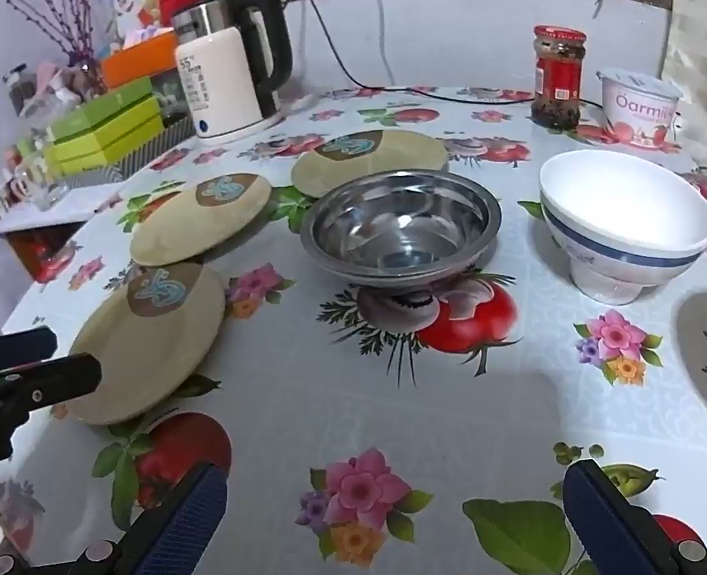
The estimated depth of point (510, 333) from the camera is 218 mm.
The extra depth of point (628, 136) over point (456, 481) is 234 mm.
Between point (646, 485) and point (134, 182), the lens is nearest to point (646, 485).
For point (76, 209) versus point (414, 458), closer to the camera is point (414, 458).
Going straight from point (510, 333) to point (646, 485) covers 114 mm.
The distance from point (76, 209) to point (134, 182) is 145 mm.
